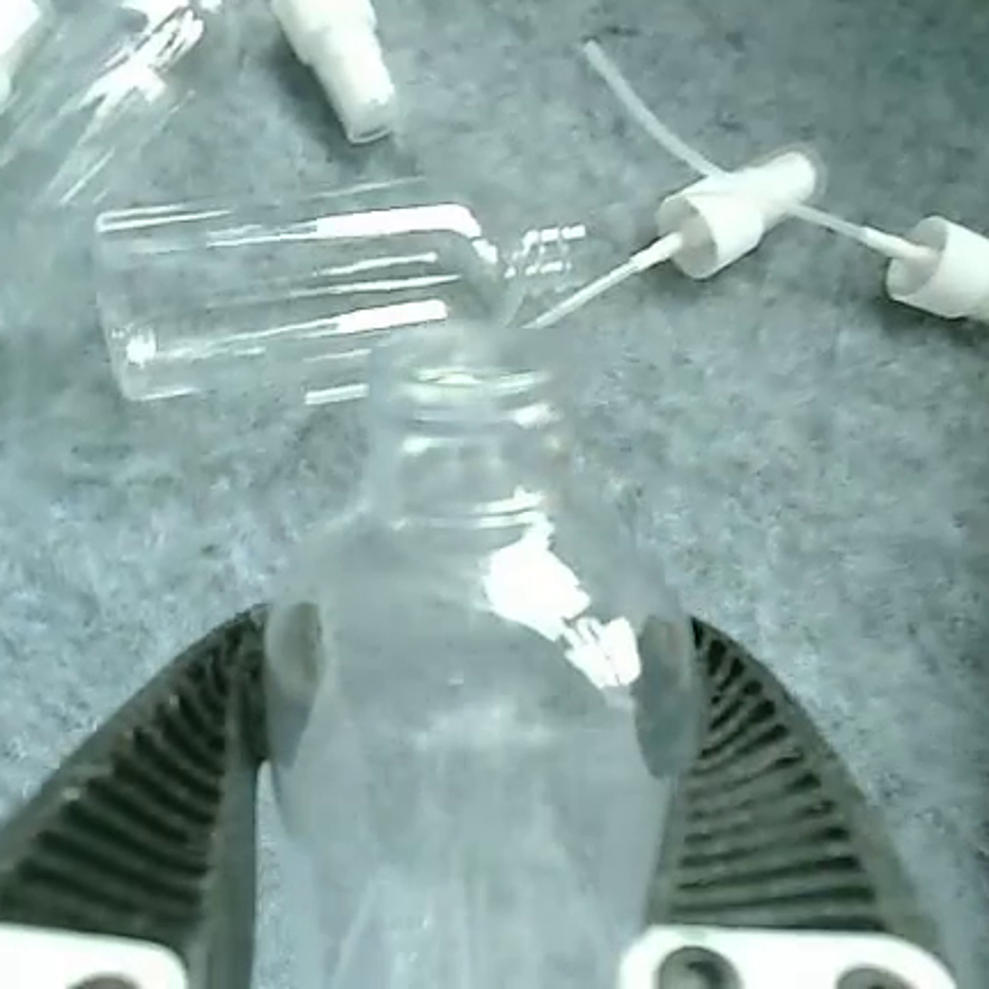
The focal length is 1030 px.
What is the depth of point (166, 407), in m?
0.250
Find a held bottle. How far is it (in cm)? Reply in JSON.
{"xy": [476, 804], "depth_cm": 10.3}
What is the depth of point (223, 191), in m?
0.266
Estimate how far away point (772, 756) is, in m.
0.098
